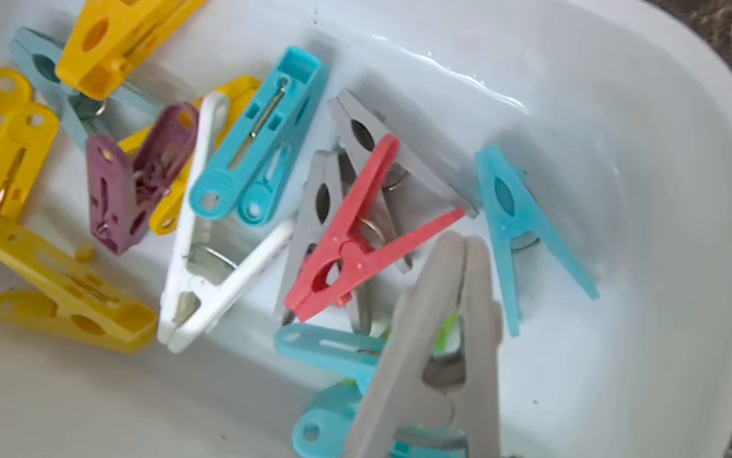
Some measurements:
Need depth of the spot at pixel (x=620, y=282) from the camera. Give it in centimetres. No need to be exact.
14 cm, roughly.
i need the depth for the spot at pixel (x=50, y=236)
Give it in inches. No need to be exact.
It's about 8 in away.
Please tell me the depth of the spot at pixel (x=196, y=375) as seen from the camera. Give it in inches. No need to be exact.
Estimated at 7 in.
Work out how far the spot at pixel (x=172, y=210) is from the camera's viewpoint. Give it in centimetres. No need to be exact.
The camera is 18 cm from the spot at pixel (x=172, y=210).
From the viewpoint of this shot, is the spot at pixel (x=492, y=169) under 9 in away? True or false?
True
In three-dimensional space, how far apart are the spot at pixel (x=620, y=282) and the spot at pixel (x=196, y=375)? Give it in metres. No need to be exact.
About 0.15 m apart.
